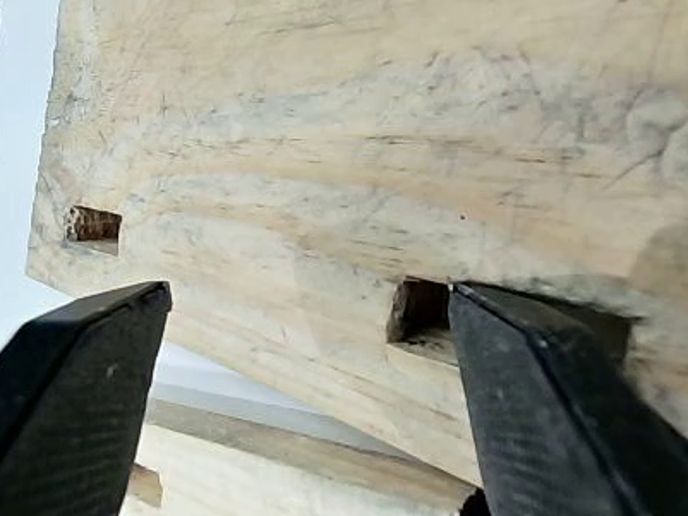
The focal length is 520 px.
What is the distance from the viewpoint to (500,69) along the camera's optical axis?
9.8 centimetres

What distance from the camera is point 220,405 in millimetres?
152

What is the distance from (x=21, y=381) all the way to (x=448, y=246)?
0.241ft

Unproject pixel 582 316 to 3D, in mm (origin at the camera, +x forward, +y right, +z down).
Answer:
(87, 39, 10)

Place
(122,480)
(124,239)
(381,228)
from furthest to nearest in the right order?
(124,239) > (381,228) > (122,480)

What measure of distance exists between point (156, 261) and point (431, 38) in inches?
3.74

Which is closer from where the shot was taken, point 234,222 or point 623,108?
point 623,108

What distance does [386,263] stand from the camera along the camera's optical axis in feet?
0.356

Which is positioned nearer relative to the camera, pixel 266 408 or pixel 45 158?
pixel 266 408

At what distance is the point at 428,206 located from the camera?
0.105m

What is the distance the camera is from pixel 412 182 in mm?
107

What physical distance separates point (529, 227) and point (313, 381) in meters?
0.057

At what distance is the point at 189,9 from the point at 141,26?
2.4 cm

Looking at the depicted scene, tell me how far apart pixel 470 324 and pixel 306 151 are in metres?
0.060

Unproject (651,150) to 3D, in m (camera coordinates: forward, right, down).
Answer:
(0.085, 0.048, -0.017)

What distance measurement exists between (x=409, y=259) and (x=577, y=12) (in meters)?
0.052

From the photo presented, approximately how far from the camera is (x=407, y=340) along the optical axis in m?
0.108

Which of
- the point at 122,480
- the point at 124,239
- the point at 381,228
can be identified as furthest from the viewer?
the point at 124,239

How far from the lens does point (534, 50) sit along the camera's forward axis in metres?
0.095

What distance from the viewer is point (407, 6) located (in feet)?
0.362

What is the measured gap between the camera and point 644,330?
0.084 m

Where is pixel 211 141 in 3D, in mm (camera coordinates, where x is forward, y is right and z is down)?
(140, -36, -32)
